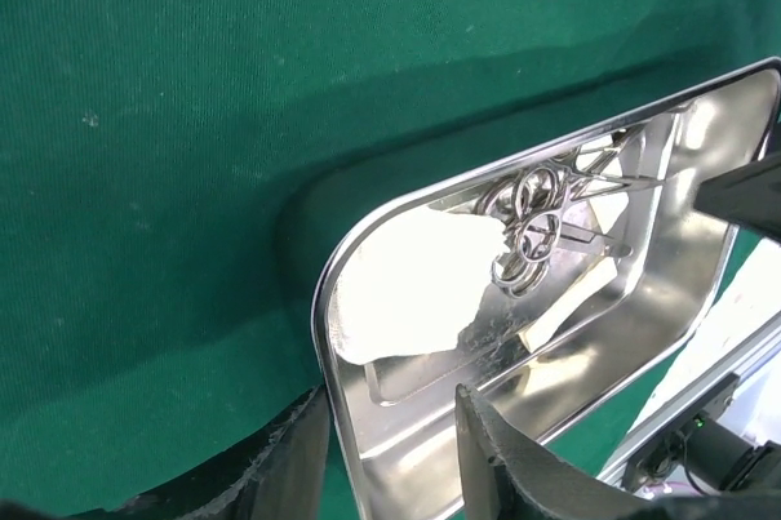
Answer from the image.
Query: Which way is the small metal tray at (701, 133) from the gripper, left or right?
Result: Right.
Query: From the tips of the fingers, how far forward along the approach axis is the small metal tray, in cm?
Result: About 15.7 centimetres.
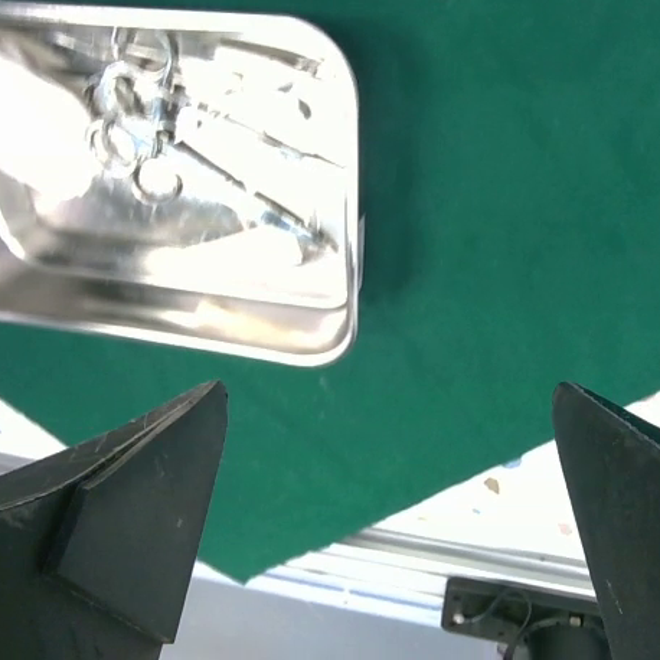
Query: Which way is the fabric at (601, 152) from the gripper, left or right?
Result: Right.
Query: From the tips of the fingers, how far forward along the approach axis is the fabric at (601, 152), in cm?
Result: About 13.7 centimetres.
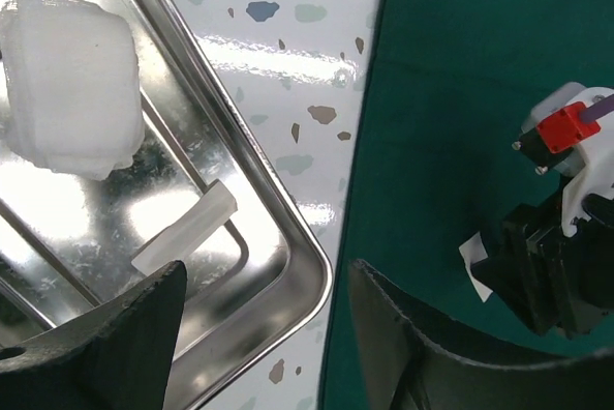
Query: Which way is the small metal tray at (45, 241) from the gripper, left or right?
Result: Left.
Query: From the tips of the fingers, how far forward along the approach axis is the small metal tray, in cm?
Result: About 4.7 centimetres.
